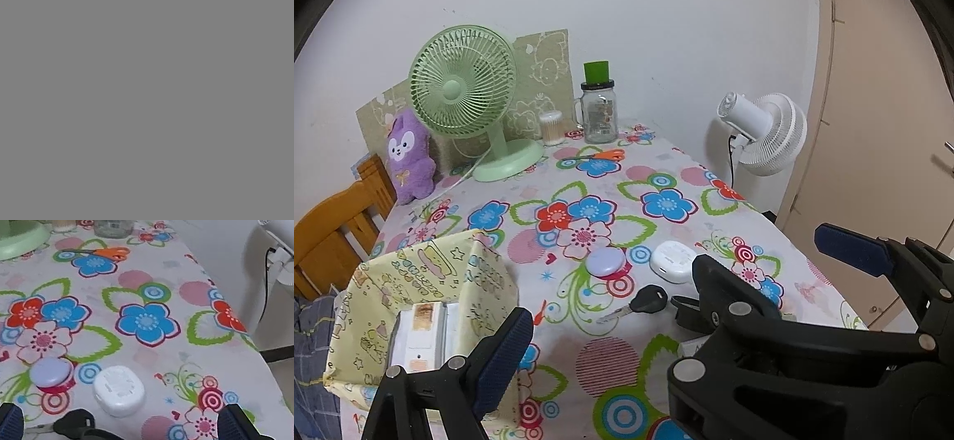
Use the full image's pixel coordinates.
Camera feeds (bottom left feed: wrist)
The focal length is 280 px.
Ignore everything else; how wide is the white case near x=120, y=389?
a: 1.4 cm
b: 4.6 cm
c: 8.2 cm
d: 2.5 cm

b: 4.6 cm

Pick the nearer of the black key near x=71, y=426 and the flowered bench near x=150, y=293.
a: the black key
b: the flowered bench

a: the black key

